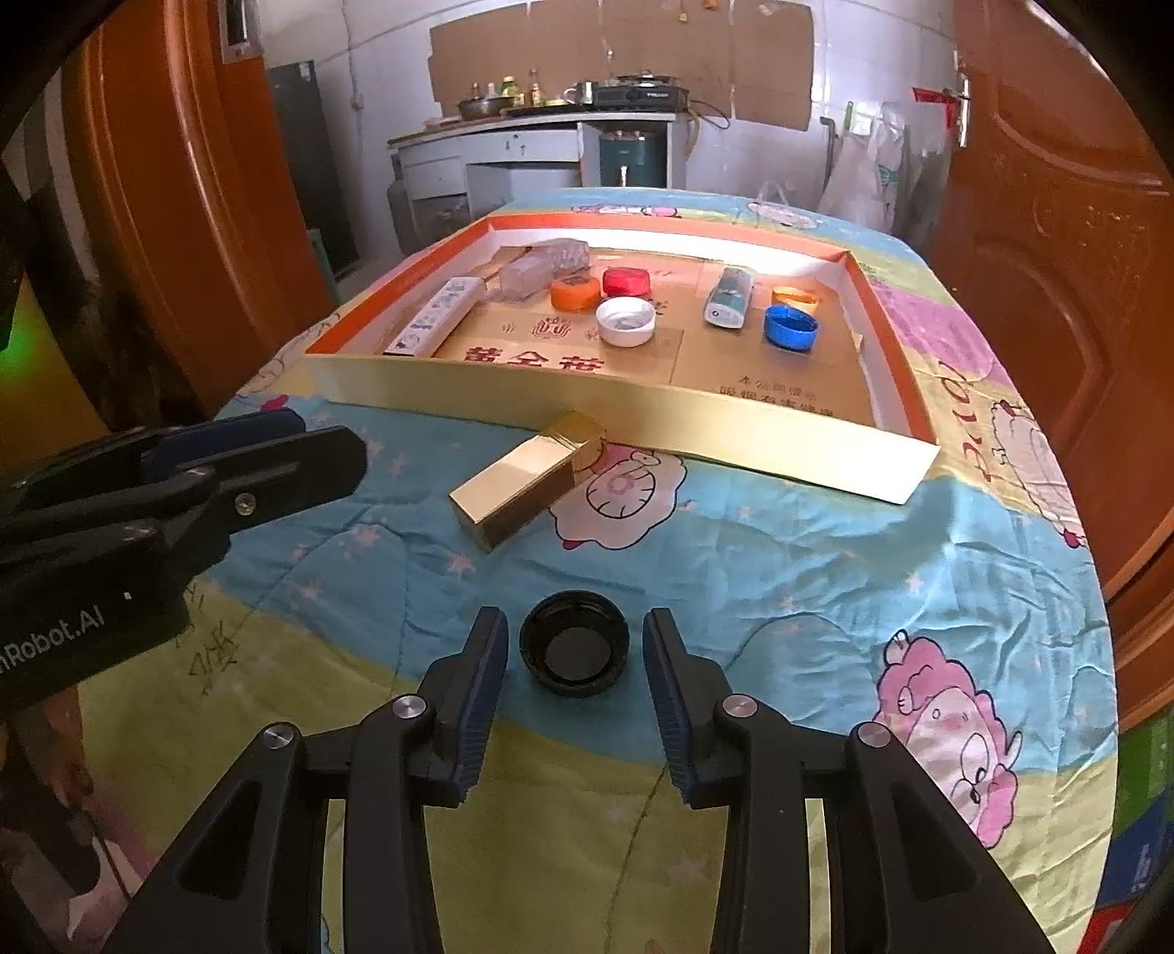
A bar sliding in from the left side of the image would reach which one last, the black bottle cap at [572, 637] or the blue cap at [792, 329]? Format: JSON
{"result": "the blue cap"}

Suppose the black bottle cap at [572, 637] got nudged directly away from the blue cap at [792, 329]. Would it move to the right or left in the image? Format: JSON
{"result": "left"}

